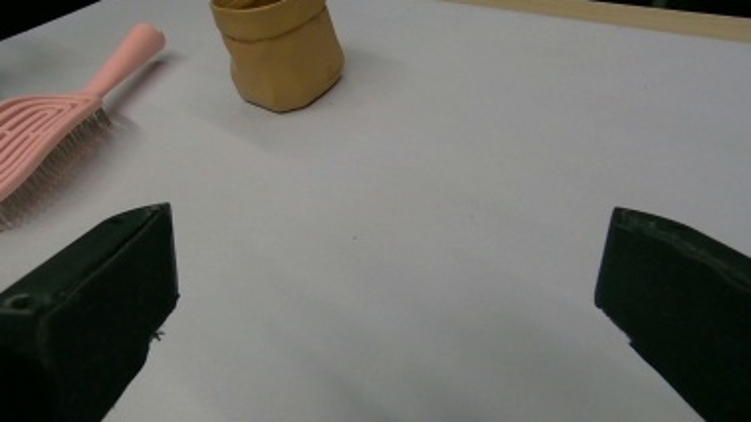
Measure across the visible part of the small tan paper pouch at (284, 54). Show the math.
Actual size ≈ 7.5 cm
Edge pixels: (268, 1), (300, 107)
Size in the image = √((300 − 268)² + (107 − 1)²) = 111 px
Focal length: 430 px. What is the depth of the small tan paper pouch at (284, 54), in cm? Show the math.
Distance = focal length × actual size / size in the image = 430 × 7.5 / 111 = 29.1 cm
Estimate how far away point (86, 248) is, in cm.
7.0
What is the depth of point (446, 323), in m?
0.180
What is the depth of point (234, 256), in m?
0.223
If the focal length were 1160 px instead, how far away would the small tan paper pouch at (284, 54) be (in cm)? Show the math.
Distance = focal length × actual size / size in the image = 1160 × 7.5 / 111 = 78.4 cm
